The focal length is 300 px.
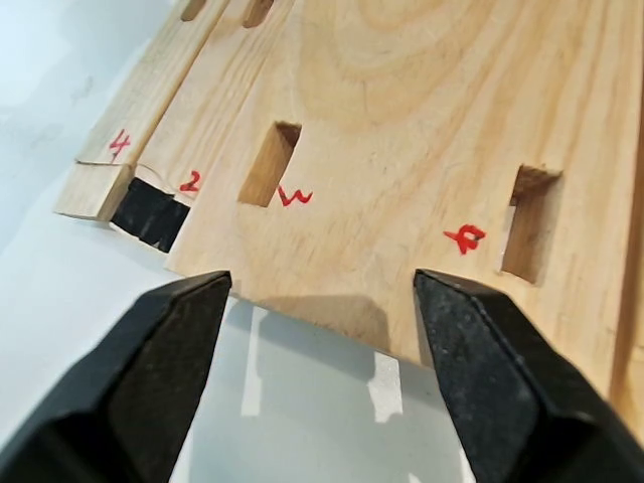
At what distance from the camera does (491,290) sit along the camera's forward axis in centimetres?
7.1

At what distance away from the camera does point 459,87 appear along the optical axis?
113 millimetres

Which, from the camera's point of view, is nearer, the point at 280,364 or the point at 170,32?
the point at 280,364

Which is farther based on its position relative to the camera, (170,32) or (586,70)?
(170,32)

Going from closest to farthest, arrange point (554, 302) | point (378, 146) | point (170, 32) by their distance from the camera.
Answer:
point (554, 302)
point (378, 146)
point (170, 32)

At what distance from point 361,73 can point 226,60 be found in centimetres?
7.6

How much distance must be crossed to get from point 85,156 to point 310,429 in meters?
0.180

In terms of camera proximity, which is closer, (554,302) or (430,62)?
(554,302)

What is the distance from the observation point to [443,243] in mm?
100

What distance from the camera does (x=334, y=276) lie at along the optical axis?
0.104 m

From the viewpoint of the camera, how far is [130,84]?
175 millimetres

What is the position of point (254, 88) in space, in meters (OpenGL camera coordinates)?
(-0.031, 0.079, -0.141)

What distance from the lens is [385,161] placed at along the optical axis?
0.111 metres

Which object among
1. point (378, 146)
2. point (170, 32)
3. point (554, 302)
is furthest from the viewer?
point (170, 32)

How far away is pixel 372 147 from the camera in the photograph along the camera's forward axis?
4.50 inches

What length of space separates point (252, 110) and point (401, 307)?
0.107 m

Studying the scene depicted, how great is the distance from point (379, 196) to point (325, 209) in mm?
20

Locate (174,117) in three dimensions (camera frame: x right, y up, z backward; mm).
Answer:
(-75, 73, -157)

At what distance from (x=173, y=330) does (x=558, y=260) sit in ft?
0.354

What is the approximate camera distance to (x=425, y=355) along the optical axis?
9.3 centimetres

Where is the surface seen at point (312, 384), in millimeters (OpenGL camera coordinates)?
(-4, -51, -125)

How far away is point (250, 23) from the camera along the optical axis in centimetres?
16.6

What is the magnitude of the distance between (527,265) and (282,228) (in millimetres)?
84
